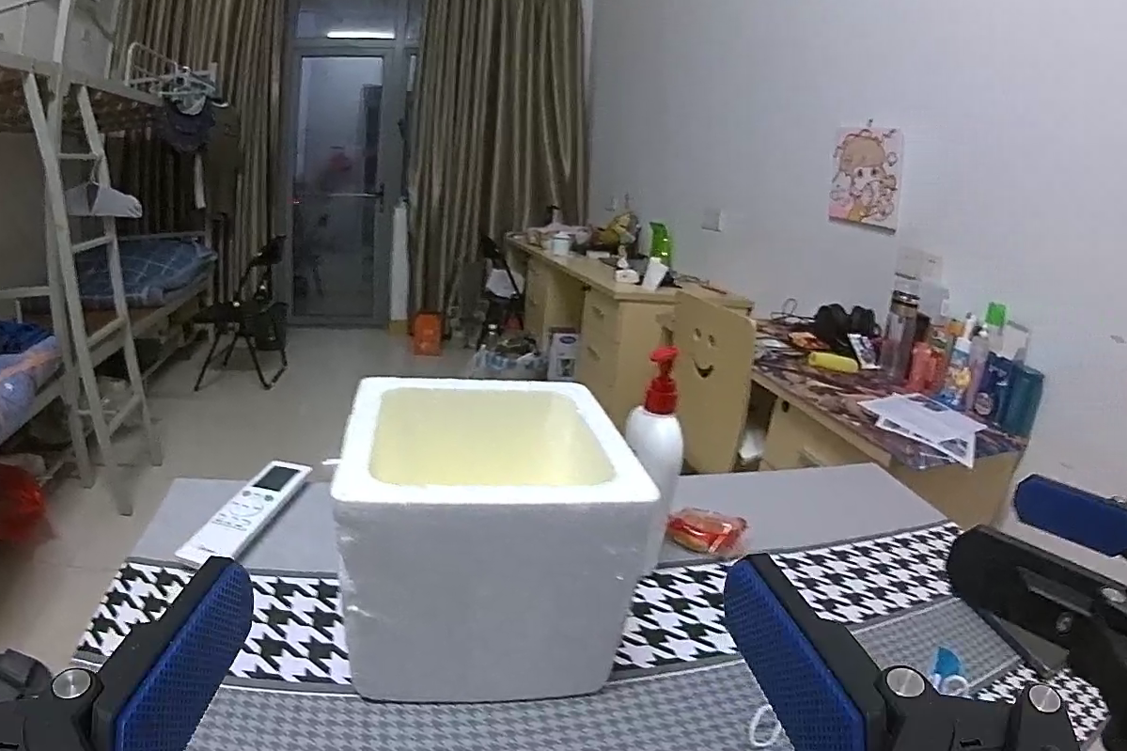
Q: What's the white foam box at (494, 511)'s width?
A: 0.167 metres.
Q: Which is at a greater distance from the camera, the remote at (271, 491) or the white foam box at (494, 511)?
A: The remote.
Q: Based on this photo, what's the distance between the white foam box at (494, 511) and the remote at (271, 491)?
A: 0.332 metres.
